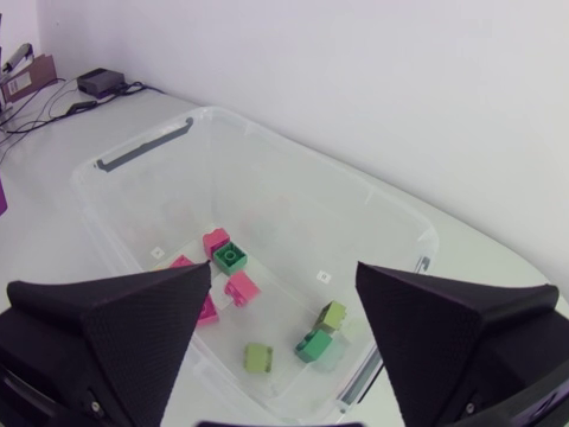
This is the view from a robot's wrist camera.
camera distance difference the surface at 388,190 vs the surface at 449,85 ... 0.16 metres
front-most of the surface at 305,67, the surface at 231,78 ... the surface at 305,67
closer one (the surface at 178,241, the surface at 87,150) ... the surface at 178,241
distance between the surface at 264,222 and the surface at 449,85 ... 0.37 metres
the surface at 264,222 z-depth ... 0.32 metres
